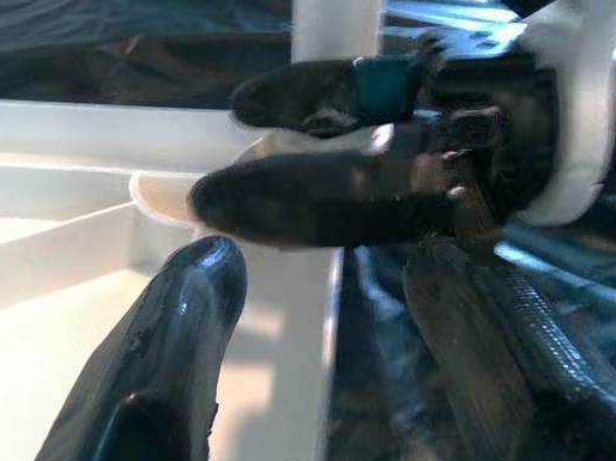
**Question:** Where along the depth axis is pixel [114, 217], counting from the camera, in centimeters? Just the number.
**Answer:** 17

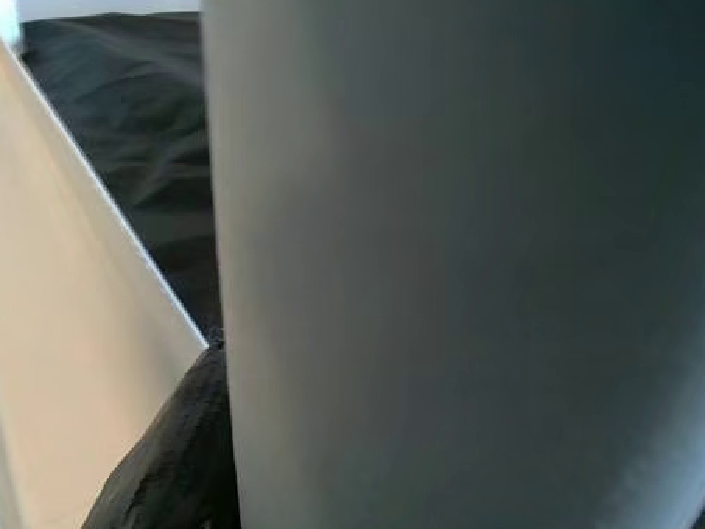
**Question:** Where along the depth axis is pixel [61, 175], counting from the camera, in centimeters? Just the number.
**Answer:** 21

